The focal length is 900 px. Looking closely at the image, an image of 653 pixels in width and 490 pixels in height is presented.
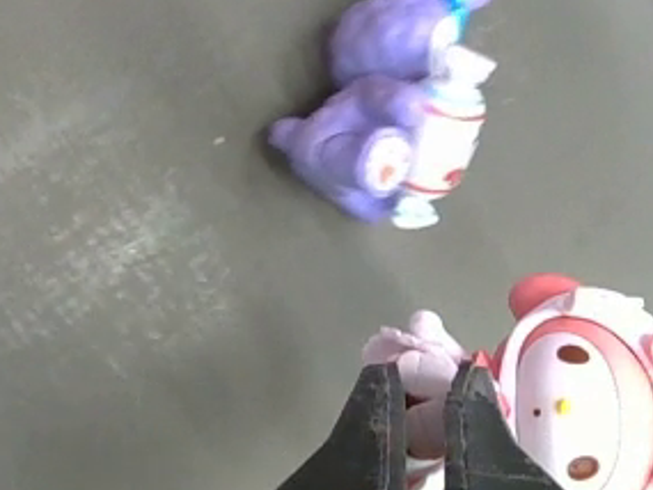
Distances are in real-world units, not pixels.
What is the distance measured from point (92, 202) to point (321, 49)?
0.241 ft

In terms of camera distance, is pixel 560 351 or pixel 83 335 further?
pixel 83 335

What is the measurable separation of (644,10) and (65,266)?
0.740 ft

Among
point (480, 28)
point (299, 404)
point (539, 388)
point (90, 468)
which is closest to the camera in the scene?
point (539, 388)

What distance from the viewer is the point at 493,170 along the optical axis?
26.0 centimetres

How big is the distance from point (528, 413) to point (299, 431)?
0.261 ft

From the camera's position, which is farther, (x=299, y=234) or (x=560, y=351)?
(x=299, y=234)

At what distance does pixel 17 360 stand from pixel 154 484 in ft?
0.127

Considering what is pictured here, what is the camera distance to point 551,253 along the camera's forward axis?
27.0cm

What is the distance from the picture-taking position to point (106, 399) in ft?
0.624

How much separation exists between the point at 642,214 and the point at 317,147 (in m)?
0.145

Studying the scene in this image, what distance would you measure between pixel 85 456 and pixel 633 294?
0.606ft

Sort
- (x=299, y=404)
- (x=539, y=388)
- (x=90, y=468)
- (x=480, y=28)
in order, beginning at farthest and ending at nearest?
(x=480, y=28) > (x=299, y=404) > (x=90, y=468) > (x=539, y=388)

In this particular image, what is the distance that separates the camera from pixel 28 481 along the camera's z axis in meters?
0.180

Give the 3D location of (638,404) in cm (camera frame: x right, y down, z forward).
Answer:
(5.4, 2.8, 15.0)

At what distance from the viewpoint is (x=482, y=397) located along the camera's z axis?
0.410 feet

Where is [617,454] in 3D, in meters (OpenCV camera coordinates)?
(0.049, 0.035, 0.146)

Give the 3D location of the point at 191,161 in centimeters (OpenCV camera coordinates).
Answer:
(-3.0, -1.9, 20.7)

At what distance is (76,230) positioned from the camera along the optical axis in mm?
191

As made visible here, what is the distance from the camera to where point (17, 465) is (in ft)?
0.587

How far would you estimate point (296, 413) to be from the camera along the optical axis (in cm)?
21.4

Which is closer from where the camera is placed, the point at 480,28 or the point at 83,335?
the point at 83,335

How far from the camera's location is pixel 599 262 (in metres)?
0.282
